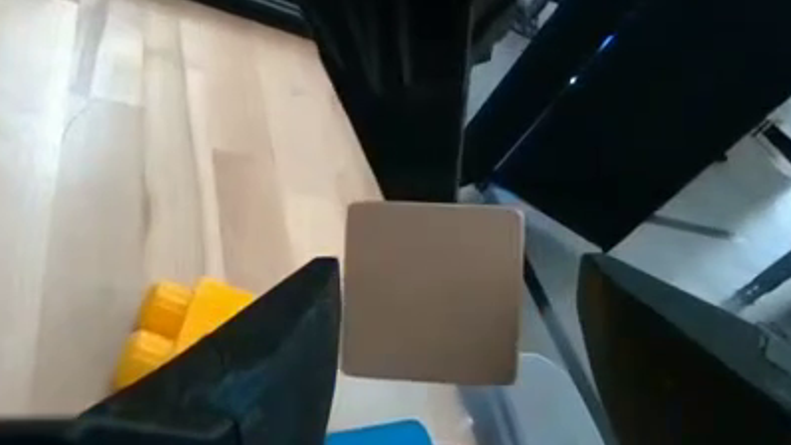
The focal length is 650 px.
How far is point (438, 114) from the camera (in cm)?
14.9
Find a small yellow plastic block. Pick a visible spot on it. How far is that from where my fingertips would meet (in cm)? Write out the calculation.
Where the fingertips would meet: at (457, 295), depth ≈ 10.9 cm
Small yellow plastic block: at (167, 296), depth ≈ 31.3 cm
Ahead = object depth − fingertip depth = 31.3 − 10.9 = 20.4 cm
Right of the fingertips ≈ -12.1 cm
Down from the fingertips ≈ 3.6 cm
Straight-line distance = √(ahead² + right² + down²) = √(20.4² + (-12.1)² + 3.6²) = 24.0 cm
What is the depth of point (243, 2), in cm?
59.5
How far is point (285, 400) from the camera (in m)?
0.07
